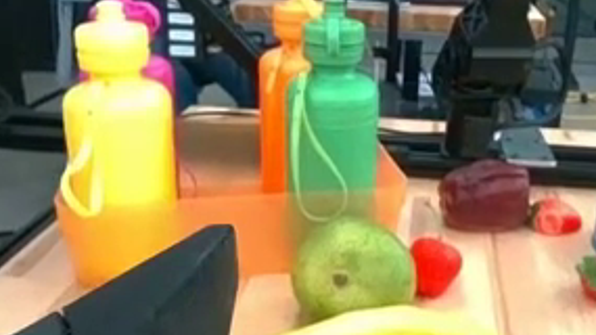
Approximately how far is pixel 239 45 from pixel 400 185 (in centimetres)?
24.4

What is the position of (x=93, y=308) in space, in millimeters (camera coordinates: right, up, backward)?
(-22, -16, -79)

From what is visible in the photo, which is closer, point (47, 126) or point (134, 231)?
point (134, 231)

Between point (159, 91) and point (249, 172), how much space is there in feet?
0.722

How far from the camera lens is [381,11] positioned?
1.596 meters

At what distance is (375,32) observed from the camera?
1.626 meters

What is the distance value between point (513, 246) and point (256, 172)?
26.5 cm

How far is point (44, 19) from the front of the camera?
375.9cm

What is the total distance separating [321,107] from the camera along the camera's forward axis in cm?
50.6

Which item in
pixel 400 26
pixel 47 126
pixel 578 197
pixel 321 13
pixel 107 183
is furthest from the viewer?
pixel 400 26

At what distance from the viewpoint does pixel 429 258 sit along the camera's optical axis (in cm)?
48.5

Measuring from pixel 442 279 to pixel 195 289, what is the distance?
415 mm

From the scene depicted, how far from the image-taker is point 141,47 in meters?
0.469

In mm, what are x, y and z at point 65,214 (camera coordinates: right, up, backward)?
(-157, -32, -489)

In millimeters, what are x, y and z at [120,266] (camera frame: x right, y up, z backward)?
(-122, -69, -497)

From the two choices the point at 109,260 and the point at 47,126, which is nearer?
the point at 109,260

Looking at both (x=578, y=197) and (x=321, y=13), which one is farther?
(x=578, y=197)

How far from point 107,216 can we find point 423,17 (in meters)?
1.254

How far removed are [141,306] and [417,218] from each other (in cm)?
54.4

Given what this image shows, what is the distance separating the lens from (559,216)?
0.571m

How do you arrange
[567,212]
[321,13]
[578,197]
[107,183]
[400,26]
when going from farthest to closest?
1. [400,26]
2. [578,197]
3. [567,212]
4. [321,13]
5. [107,183]

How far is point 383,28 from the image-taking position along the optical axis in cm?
161.1

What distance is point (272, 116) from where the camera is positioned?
0.572 meters
